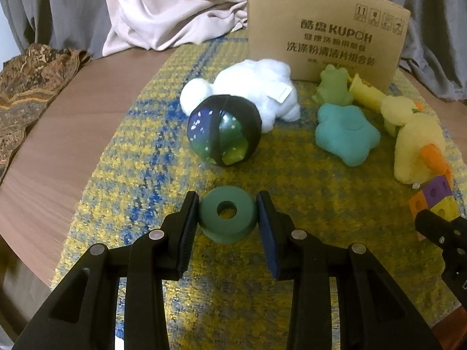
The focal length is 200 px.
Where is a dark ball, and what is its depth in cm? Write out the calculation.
Pixel: (225, 124)
Endpoints: (187, 122), (260, 137)
Span in the image = √((260 - 187)² + (137 - 122)²) = 75 px
Actual span ≈ 6.0 cm
Depth = focal length · actual span / span in the image = 200 · 6.0 / 75 = 16.0 cm
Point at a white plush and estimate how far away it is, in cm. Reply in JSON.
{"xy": [259, 81], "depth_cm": 18.6}
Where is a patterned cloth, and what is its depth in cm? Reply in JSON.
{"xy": [226, 303], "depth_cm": 10.7}
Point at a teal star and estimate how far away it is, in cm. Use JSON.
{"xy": [344, 132], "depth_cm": 17.2}
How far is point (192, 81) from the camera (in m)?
0.184
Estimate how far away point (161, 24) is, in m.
0.369
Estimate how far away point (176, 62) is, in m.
0.351
